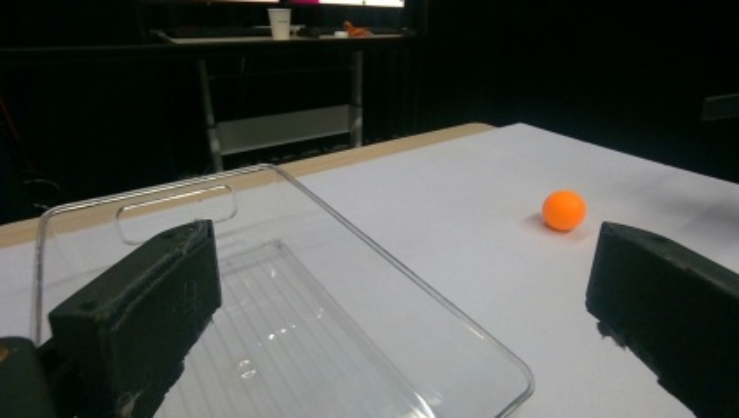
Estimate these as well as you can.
From the viewpoint of this photo, the spot at pixel x=405, y=211 is 42.0 cm away.
From the viewpoint of this photo, the spot at pixel x=584, y=321 is 28.2 cm away.
From the viewpoint of this photo, the spot at pixel x=717, y=241 is 38.5 cm away.
From the viewpoint of this photo, the spot at pixel x=208, y=166 is 164.7 cm away.
From the viewpoint of this photo, the spot at pixel x=220, y=321 is 27.0 cm away.
From the viewpoint of this photo, the spot at pixel x=121, y=79 is 120.8 cm away.
